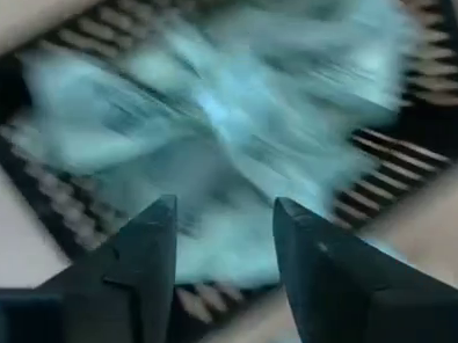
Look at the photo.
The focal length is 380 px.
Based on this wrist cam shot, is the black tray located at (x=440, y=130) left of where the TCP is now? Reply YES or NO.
NO
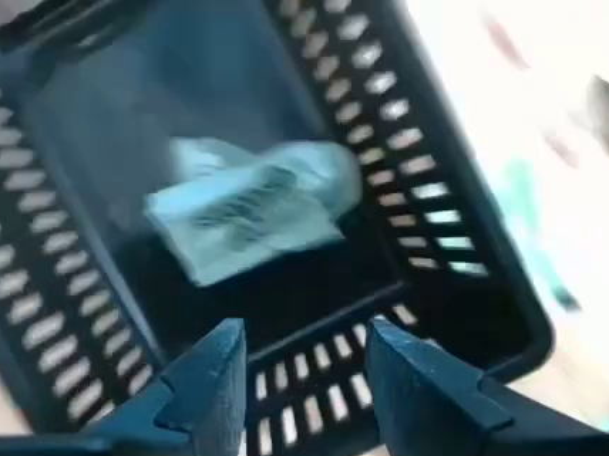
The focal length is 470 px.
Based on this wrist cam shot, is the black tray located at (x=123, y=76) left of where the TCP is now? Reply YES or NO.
YES
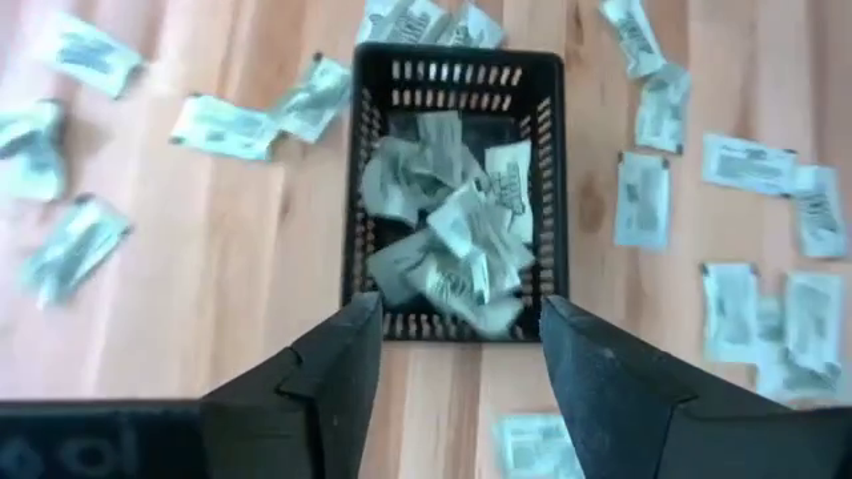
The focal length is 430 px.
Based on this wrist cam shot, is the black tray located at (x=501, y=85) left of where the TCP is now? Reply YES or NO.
NO
